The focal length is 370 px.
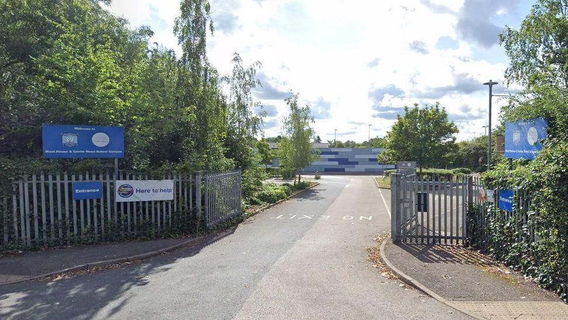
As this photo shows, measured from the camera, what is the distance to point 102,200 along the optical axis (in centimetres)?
930

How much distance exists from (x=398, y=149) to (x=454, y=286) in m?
25.5

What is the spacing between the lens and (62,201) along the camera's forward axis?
9102mm

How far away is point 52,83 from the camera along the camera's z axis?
953 centimetres

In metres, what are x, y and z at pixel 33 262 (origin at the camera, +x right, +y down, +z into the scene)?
(-5.02, 2.06, 7.43)

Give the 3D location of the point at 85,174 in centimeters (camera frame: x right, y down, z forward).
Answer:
(-497, 37, 928)

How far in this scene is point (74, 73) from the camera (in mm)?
9492

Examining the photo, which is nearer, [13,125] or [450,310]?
[450,310]

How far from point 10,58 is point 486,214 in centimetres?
1337

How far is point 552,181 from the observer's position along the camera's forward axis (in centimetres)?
548

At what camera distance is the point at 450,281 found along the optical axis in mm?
6273

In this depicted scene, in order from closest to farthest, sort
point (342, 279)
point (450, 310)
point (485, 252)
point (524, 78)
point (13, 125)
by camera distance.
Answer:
point (450, 310) < point (342, 279) < point (485, 252) < point (13, 125) < point (524, 78)

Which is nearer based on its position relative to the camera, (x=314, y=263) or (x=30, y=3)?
(x=314, y=263)

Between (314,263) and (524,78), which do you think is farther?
(524,78)

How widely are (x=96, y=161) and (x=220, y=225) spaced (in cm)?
386

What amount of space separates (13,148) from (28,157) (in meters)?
1.17

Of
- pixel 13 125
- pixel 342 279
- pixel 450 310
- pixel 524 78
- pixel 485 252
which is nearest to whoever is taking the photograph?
pixel 450 310

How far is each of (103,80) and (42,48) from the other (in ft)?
8.67

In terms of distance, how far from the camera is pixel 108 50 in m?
11.3

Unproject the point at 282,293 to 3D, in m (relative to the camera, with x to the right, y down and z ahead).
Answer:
(-0.02, 2.08, 5.77)

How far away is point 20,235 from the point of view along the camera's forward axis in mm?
8586

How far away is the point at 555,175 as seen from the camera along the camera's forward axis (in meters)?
5.40

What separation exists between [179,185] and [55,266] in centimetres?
353
